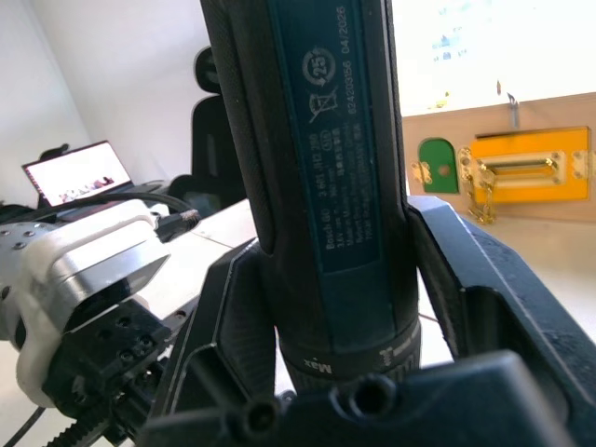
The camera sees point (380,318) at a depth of 78 mm.
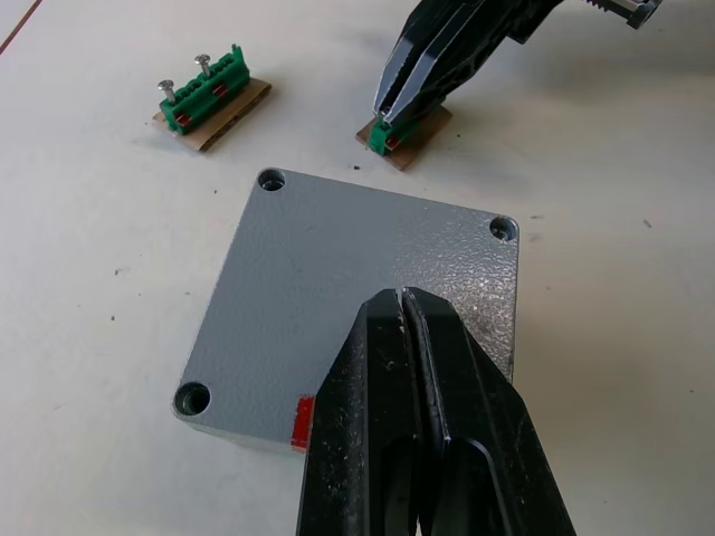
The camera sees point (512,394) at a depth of 66 mm.
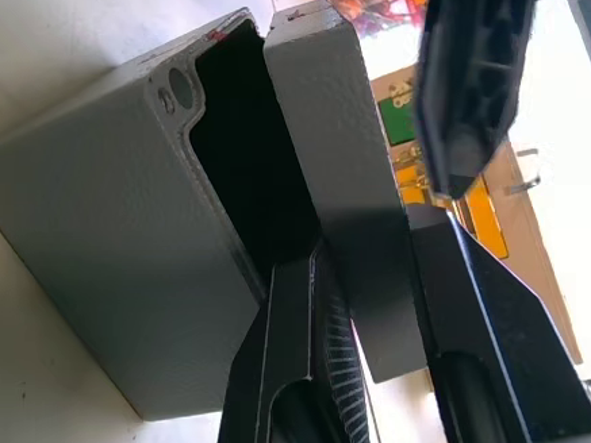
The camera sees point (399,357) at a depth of 105 mm.
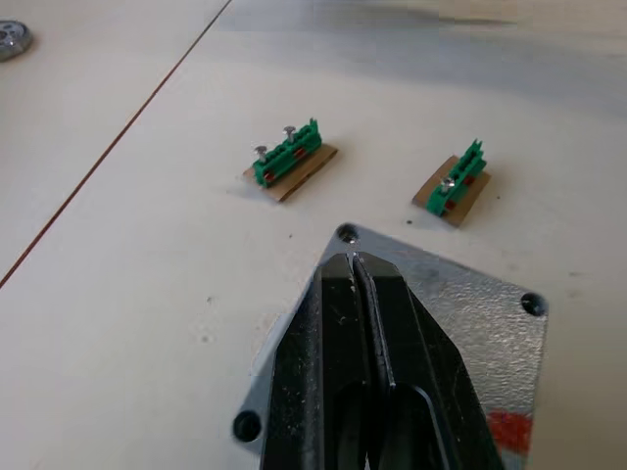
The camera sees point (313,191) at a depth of 217 mm.
